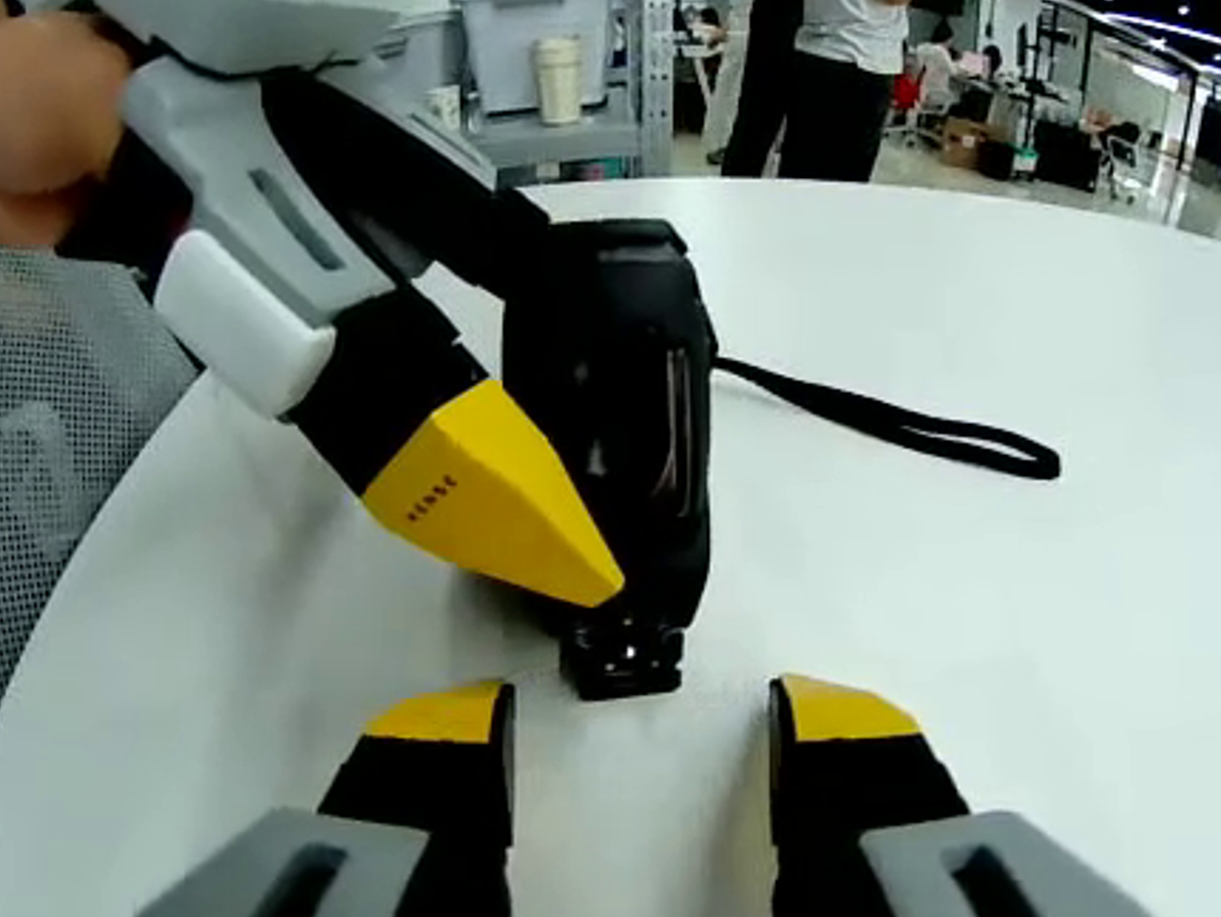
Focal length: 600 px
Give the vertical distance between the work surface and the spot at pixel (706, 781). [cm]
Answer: 0.0 centimeters
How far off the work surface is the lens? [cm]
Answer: 13.5 centimeters
